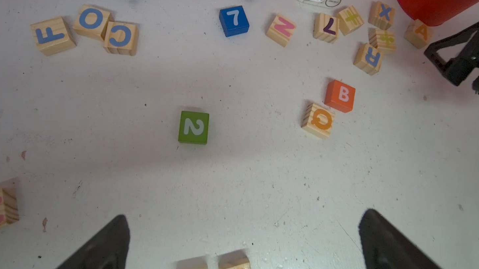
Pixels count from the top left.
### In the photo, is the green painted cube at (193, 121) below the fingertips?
No.

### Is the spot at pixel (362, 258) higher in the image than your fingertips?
No.

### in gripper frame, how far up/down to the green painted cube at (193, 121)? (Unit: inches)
The gripper's vertical error to the green painted cube at (193, 121), expressed in its own frame, is 1.3 inches down.

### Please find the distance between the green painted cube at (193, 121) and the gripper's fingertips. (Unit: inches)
The fingertips are 5.7 inches from the green painted cube at (193, 121).

